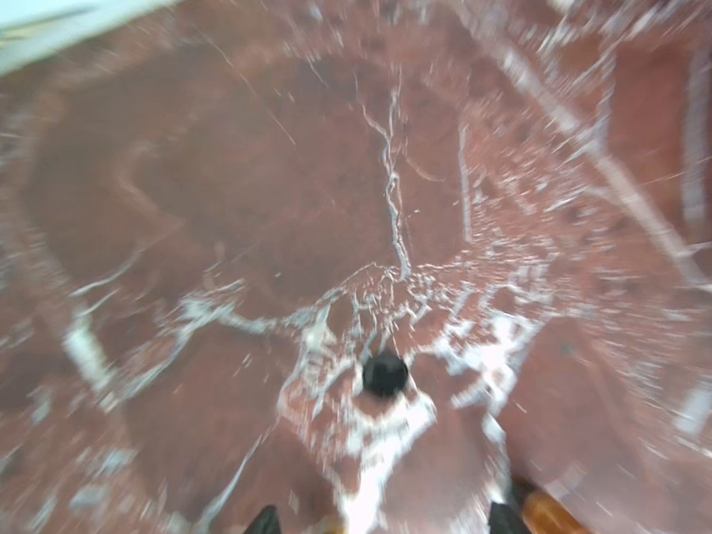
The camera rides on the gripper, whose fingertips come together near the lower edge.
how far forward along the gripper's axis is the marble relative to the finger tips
16.0 centimeters.
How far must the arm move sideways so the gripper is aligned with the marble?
11.5 centimeters to the right.
